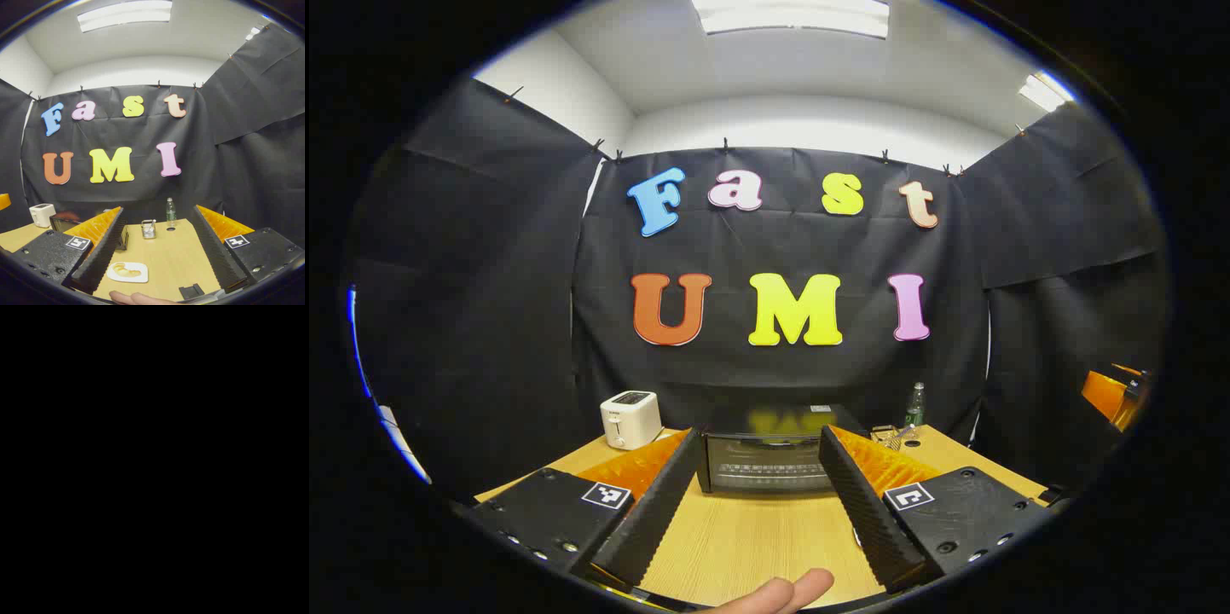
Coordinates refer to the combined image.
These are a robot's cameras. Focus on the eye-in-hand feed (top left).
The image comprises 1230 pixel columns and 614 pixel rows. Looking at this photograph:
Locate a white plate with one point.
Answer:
(127, 272)

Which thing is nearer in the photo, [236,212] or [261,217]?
[261,217]

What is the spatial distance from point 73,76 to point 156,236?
2.486 meters

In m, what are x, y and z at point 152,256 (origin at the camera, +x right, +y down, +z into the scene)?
(-0.004, 0.512, 0.429)

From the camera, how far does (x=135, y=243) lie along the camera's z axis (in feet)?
1.855

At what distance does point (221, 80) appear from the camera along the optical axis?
95.4 centimetres

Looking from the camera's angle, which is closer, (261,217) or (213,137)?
(261,217)

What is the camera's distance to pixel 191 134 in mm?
1194

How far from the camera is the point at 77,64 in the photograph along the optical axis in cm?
170.4

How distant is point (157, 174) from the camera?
107.8 cm

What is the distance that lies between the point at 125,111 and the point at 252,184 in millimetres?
1244

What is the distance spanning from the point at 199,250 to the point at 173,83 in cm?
172.4

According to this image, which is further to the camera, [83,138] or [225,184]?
[83,138]

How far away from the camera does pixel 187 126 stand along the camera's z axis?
118.6 cm

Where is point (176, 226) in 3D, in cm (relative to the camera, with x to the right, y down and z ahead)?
(15.0, 54.5, 76.0)

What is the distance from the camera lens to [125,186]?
1.032 meters

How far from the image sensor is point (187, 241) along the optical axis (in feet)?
1.745

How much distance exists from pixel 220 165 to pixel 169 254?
87.9 cm
